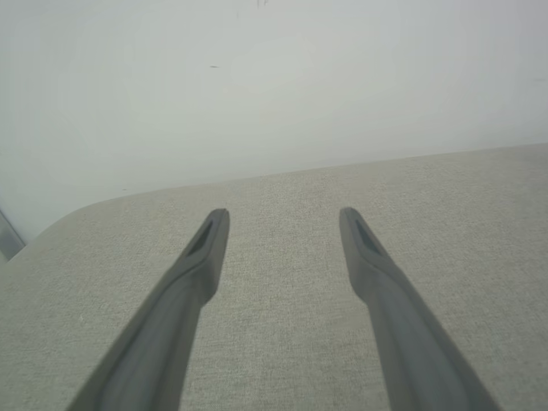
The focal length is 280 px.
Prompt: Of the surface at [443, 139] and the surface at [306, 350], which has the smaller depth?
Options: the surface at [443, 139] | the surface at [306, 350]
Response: the surface at [306, 350]

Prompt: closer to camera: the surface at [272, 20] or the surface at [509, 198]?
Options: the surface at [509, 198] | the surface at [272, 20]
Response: the surface at [509, 198]

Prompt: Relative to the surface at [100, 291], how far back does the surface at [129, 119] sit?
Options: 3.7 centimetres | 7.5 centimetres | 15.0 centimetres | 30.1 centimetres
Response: 30.1 centimetres

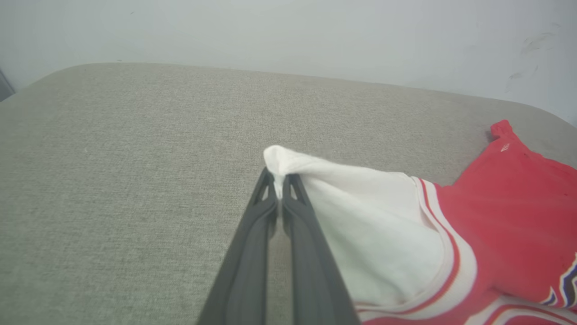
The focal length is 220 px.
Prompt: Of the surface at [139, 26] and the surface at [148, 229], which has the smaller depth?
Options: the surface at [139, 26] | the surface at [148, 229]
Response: the surface at [148, 229]

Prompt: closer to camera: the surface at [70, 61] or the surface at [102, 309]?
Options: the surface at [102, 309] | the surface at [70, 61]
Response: the surface at [102, 309]

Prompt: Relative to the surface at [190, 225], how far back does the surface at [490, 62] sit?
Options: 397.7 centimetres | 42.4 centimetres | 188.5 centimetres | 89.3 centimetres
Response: 42.4 centimetres

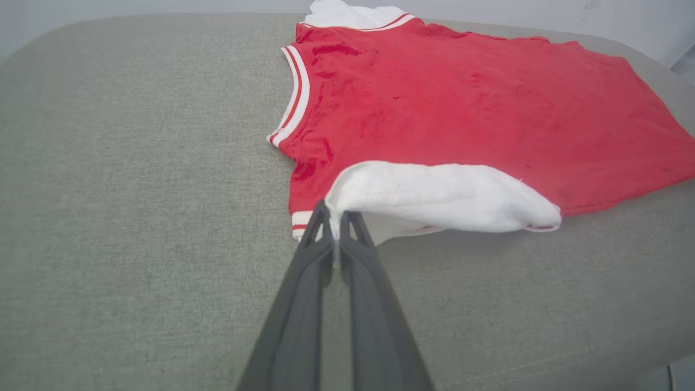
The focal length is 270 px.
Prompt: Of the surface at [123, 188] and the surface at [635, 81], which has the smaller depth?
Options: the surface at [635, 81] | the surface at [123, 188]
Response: the surface at [123, 188]

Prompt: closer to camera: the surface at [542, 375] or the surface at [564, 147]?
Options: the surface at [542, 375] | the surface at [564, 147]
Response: the surface at [542, 375]

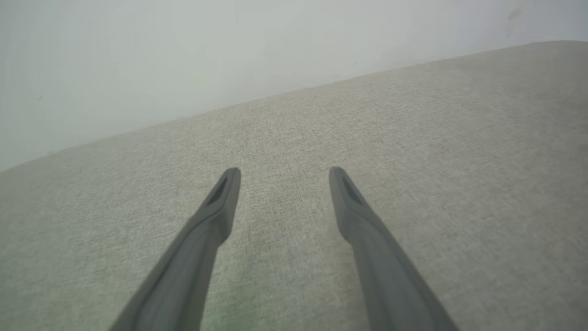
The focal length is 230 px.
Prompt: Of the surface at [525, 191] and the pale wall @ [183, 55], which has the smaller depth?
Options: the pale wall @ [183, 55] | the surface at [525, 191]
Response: the surface at [525, 191]

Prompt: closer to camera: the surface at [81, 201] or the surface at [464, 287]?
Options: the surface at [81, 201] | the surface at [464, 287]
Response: the surface at [464, 287]

